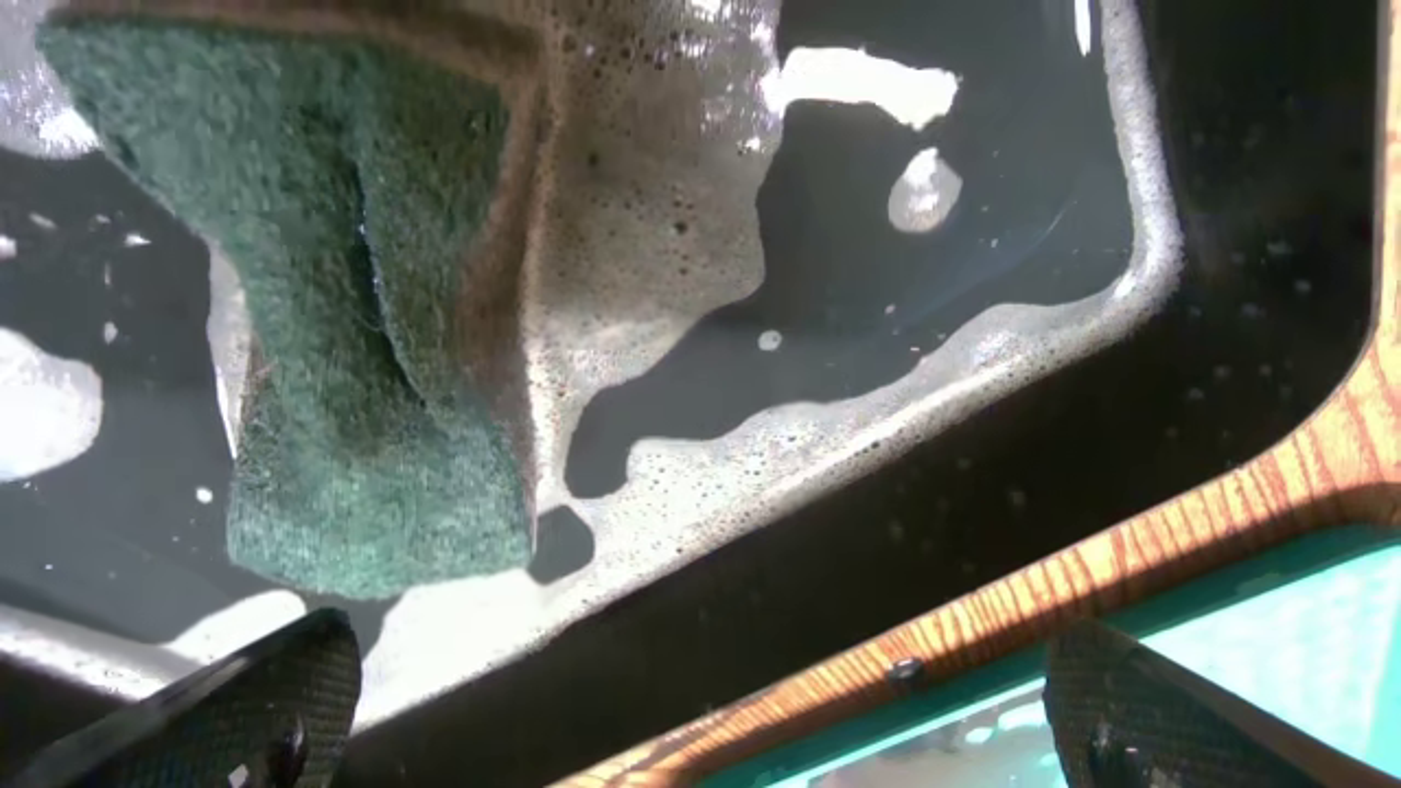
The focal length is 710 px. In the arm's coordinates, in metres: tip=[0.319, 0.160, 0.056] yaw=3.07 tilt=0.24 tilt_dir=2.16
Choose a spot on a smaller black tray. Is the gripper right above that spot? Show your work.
Smaller black tray: pixel (964, 416)
Spot straight below the gripper: (654, 387)
Gap right in the picture ≈ 0.067 m
Gap up in the picture ≈ -0.012 m
Picture right, in the arm's axes = (cos(yaw), sin(yaw)) = (cos(3.07), sin(3.07)) = (-0.997, 0.072)
Picture up, in the arm's axes = (-sin(yaw), cos(yaw)) = (-0.072, -0.997)
Move = gap right × picture right + gap up × picture up = 0.067 × (-0.997, 0.072) + (-0.012) × (-0.072, -0.997) = (-0.066, 0.017) m
New position = tip + move = (0.319, 0.160) + (-0.066, 0.017) = (0.253, 0.177) m
Distance to move = √((-0.066)² + 0.017²) = 0.068 m
Lined up (within 0.02 m)? 0.068 ≥ 0.02, so no
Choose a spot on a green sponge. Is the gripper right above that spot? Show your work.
Green sponge: pixel (362, 307)
Spot straight below the gripper: (654, 387)
Gap right in the picture ≈ -0.041 m
Gap up in the picture ≈ 0.036 m
Picture right, in the arm's axes = (cos(yaw), sin(yaw)) = (cos(3.07), sin(3.07)) = (-0.997, 0.072)
Picture up, in the arm's axes = (-sin(yaw), cos(yaw)) = (-0.072, -0.997)
Move = gap right × picture right + gap up × picture up = -0.041 × (-0.997, 0.072) + 0.036 × (-0.072, -0.997) = (0.038, -0.039) m
New position = tip + move = (0.319, 0.160) + (0.038, -0.039) = (0.357, 0.121) m
Distance to move = √(0.038² + (-0.039)²) = 0.054 m
Lined up (within 0.02 m)? 0.054 ≥ 0.02, so no
